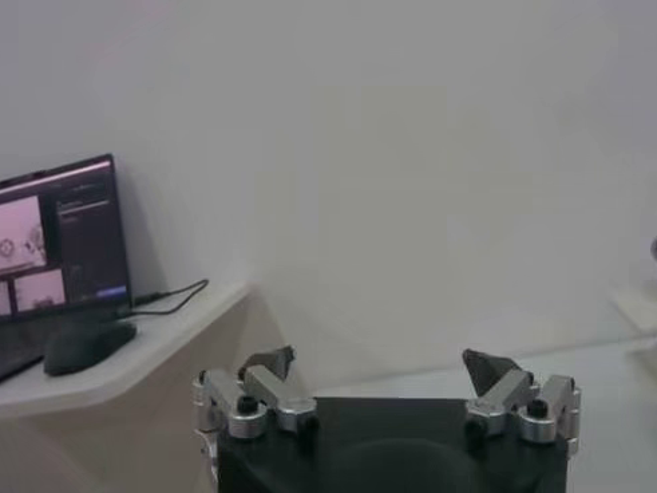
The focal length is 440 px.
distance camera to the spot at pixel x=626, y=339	0.626 m
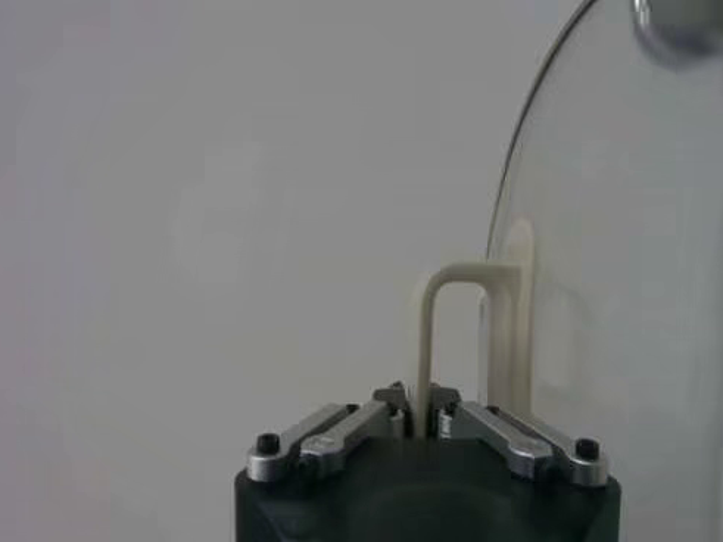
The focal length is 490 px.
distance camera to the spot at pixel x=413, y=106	0.569 m
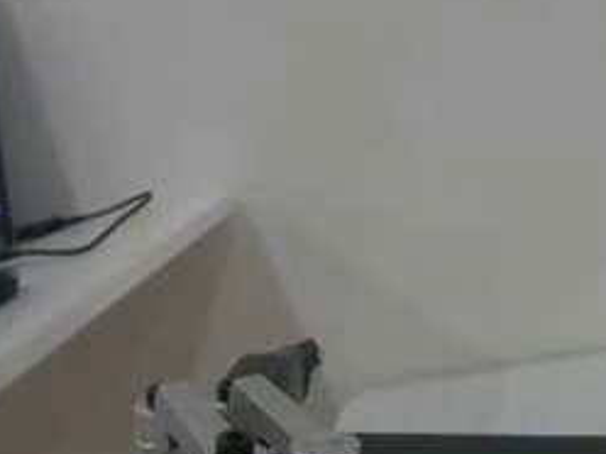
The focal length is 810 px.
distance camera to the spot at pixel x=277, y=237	0.757 m
